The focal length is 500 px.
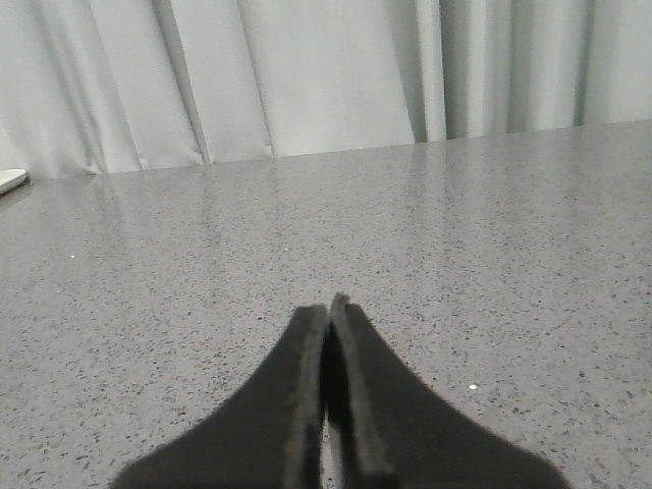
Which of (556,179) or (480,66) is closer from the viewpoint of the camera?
(556,179)

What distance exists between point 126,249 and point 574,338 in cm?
34.7

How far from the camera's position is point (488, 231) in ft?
1.268

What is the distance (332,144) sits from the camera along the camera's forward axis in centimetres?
67.8

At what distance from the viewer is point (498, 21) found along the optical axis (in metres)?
0.646

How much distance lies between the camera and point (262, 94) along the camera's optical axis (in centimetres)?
66.3

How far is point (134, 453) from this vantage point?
0.702 feet

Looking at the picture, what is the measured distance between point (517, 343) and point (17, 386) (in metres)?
0.262

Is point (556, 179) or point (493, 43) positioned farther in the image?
point (493, 43)

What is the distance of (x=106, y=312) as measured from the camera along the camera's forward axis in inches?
13.07

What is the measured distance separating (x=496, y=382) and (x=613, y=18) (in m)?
0.612

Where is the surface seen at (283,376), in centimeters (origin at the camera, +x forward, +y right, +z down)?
(8.4, -0.7, 2.6)

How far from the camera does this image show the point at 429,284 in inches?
12.60

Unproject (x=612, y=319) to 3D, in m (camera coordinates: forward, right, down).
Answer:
(0.267, 0.151, 0.052)

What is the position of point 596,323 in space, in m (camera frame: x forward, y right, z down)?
(0.264, 0.141, 0.053)

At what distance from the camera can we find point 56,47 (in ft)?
2.094

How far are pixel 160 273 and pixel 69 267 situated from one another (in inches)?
3.41

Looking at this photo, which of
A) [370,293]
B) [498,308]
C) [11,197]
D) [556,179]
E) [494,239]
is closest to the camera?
[498,308]

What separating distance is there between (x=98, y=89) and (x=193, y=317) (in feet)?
1.500

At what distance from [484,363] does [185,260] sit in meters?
0.244

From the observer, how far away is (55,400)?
0.252 meters

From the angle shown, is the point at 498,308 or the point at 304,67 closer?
the point at 498,308

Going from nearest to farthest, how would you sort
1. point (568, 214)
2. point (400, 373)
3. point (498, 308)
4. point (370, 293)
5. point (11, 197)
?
1. point (400, 373)
2. point (498, 308)
3. point (370, 293)
4. point (568, 214)
5. point (11, 197)
